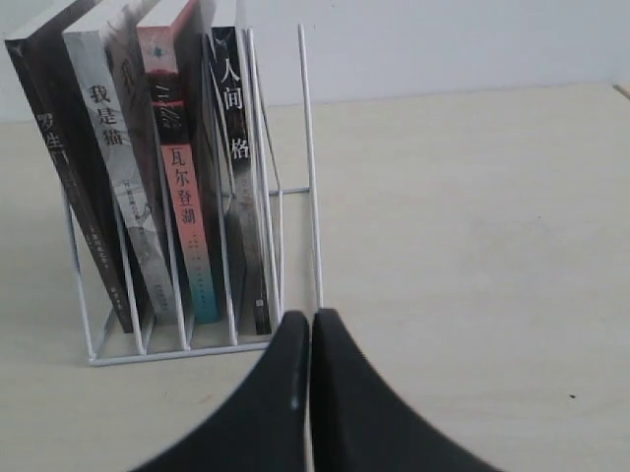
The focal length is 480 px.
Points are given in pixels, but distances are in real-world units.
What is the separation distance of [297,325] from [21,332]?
0.34 meters

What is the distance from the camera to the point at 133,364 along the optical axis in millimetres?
332

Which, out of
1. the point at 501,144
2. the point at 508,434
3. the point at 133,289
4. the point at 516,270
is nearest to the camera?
the point at 508,434

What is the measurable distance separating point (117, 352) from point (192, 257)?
0.09m

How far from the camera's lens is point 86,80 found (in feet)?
0.82

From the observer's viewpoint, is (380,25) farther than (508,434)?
Yes

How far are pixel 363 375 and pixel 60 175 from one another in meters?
0.25

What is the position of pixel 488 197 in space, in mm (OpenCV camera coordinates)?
(164, -18, 456)

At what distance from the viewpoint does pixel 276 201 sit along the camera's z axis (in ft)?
1.58

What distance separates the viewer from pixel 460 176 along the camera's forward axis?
0.49 meters

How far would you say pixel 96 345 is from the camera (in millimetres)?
347

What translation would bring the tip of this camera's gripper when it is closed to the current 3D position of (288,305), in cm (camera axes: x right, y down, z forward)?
(-1.8, 3.6, 24.6)

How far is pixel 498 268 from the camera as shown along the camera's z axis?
0.38 metres

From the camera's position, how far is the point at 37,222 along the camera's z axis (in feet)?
1.58

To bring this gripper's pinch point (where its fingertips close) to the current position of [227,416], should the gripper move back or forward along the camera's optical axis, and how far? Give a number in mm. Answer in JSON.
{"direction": "back", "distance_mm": 48}

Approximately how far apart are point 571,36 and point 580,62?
3.8 cm

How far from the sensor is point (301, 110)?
652 mm

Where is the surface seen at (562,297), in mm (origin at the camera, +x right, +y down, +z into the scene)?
(178, 59, 351)

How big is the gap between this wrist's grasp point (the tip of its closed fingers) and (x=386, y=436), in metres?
0.05

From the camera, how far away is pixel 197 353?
33.5 cm

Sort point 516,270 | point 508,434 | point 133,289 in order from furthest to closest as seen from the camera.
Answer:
point 516,270 → point 133,289 → point 508,434

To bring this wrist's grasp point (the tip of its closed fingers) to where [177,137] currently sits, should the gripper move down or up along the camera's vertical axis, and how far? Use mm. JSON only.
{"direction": "up", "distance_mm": 76}

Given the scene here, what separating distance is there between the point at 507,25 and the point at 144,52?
19.90 inches

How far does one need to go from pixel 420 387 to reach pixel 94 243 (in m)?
0.22

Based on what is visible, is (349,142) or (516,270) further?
(349,142)

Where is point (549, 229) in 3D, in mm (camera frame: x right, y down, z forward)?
(199, 12, 412)
